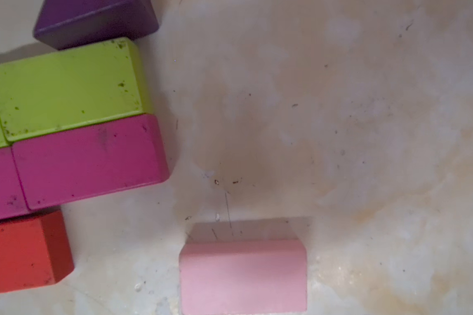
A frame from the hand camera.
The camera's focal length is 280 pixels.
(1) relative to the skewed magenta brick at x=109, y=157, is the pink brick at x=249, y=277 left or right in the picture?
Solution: right
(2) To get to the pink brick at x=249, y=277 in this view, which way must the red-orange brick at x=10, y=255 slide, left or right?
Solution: right
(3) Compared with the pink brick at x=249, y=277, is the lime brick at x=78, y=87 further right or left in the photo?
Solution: left
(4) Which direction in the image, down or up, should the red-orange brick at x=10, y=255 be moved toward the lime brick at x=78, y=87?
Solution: up
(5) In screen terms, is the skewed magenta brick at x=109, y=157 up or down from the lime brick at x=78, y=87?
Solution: down
